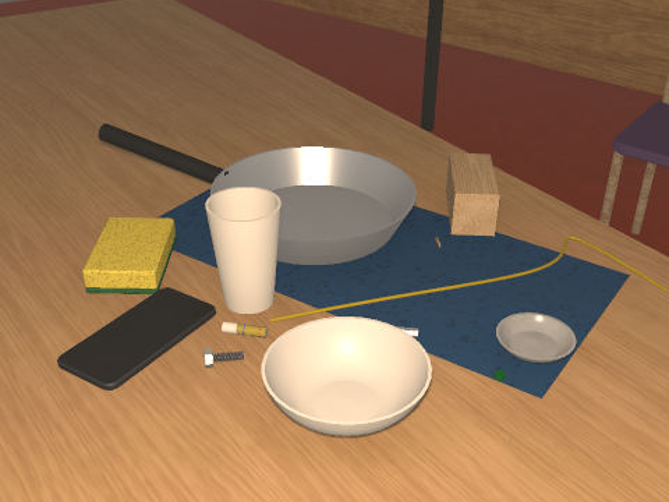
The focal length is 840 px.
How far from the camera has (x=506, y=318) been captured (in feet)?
2.70

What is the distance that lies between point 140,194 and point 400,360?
0.47 metres

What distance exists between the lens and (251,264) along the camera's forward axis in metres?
0.82

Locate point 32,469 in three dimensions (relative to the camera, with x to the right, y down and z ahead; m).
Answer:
(-0.240, 0.174, 0.673)

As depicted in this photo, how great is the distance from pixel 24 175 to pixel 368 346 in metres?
0.58

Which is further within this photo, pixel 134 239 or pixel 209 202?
pixel 134 239

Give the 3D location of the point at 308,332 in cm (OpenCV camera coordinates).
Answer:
(-2.4, 7.5, 76.8)

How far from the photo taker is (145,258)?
2.924ft

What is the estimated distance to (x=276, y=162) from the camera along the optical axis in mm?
1084

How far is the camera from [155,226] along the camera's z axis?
949 millimetres

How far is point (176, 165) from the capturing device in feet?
3.42

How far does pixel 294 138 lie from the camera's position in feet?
4.03

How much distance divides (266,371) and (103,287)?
25.4cm

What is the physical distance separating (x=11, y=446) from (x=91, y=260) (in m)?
0.24

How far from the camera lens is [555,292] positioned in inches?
35.17

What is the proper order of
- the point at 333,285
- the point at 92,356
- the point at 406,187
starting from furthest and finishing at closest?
1. the point at 406,187
2. the point at 333,285
3. the point at 92,356

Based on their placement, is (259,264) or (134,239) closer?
(259,264)
